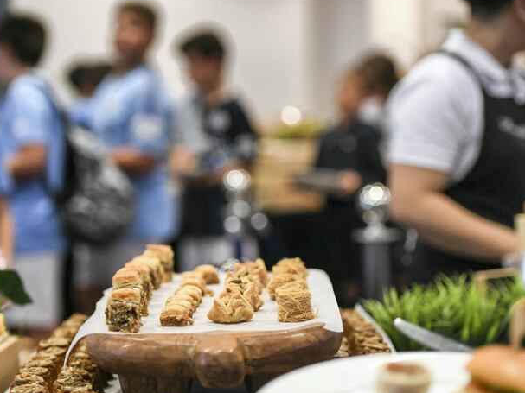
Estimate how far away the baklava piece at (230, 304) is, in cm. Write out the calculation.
Opposite edges: (207, 312), (254, 312)
Real span ≈ 6.4 cm
Apparent span = 254 - 207 = 47 px
Focal length ≈ 880 px
Depth = focal length × real span / apparent span = 880 × 6.4 / 47 = 119.8 cm
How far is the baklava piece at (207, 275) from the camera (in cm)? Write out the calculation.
Opposite edges: (194, 270), (218, 270)
Real span ≈ 4.0 cm
Apparent span = 218 - 194 = 24 px
Depth = focal length × real span / apparent span = 880 × 4.0 / 24 = 146.7 cm
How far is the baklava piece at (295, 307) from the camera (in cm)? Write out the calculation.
Opposite edges: (276, 305), (312, 305)
Real span ≈ 5.0 cm
Apparent span = 312 - 276 = 36 px
Depth = focal length × real span / apparent span = 880 × 5.0 / 36 = 122.2 cm
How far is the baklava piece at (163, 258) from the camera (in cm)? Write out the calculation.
Opposite edges: (147, 245), (170, 279)
Real span ≈ 7.3 cm
Apparent span = √((170 - 147)² + (279 - 245)²) = 41 px
Depth = focal length × real span / apparent span = 880 × 7.3 / 41 = 156.7 cm
